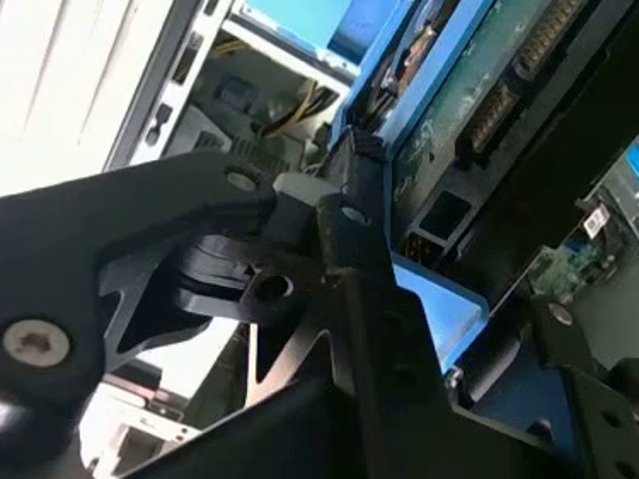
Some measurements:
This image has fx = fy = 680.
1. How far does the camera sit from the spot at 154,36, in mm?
The depth is 303 mm.
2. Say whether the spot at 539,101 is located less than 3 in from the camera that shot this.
no
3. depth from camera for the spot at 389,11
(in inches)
Maybe 11.4 in.
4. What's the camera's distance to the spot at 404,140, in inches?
Around 6.0 in.
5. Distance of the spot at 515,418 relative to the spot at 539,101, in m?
Close to 0.054 m.
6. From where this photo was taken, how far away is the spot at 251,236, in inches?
Maybe 4.4 in.
